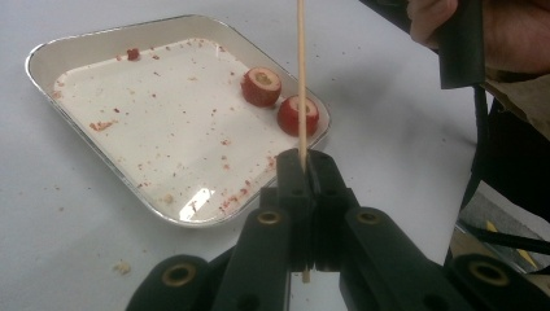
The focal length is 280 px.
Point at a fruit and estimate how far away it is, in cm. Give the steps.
Pixel: (260, 83)
Opposite edges: (241, 87), (280, 87)
Apparent size = 280 - 241 = 39 px
True size: about 2.9 cm
Distance = focal length * true size / apparent size = 280 * 2.9 / 39 = 20.8 cm
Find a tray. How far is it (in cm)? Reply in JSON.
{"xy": [188, 143], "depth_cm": 17.3}
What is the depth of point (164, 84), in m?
0.20
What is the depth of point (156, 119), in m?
0.17
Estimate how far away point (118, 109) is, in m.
0.17
